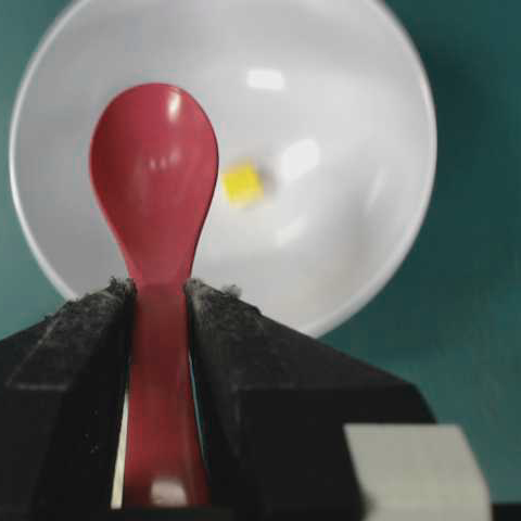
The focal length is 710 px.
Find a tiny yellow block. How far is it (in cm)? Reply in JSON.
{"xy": [242, 185], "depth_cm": 28.7}
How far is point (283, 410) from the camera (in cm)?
8.1
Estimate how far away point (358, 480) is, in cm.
7.1
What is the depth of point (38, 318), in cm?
32.6
